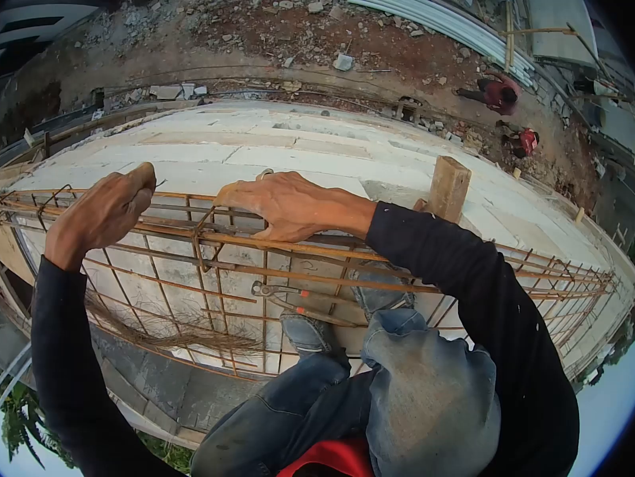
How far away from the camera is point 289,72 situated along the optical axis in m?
3.168

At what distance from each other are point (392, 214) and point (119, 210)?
0.284 meters

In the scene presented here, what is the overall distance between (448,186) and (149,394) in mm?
2650

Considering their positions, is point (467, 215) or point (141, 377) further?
point (141, 377)

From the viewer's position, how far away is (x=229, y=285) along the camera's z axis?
481 millimetres

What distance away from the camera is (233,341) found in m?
0.531

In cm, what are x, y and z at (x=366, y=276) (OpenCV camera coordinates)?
(8.4, 6.5, 41.1)

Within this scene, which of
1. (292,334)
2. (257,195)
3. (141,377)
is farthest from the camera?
(141,377)

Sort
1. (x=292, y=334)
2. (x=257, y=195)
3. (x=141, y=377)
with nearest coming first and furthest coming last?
(x=257, y=195) < (x=292, y=334) < (x=141, y=377)

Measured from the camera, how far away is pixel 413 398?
0.440ft

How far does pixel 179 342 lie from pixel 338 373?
0.432 m

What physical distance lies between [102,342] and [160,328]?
1092mm

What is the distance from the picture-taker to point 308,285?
48.8 cm

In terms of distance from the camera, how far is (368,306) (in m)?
0.428

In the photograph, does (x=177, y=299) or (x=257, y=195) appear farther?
(x=177, y=299)

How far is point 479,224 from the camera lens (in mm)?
472

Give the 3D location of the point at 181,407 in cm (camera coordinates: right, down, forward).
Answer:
(-171.3, 221.0, 222.9)

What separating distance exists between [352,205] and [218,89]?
4071 mm

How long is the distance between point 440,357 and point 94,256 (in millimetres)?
672

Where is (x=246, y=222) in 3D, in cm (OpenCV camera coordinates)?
(-11.7, -2.6, 39.3)

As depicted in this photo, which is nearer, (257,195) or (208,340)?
(257,195)

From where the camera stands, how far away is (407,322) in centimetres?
40.8

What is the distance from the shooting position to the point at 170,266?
45.7cm
